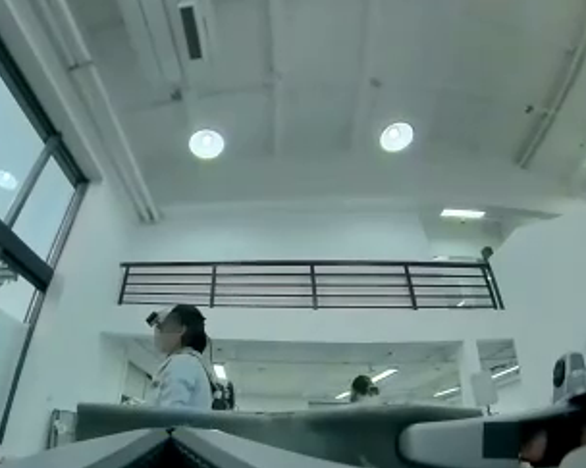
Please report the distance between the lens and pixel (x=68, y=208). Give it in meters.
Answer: 3.417
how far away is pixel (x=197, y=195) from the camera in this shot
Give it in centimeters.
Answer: 585.9
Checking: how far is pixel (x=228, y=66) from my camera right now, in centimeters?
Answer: 451.3
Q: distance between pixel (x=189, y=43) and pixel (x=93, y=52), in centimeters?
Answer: 171.0
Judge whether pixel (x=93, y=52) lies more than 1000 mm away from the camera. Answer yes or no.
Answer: yes
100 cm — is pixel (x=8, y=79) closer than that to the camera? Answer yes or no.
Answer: no
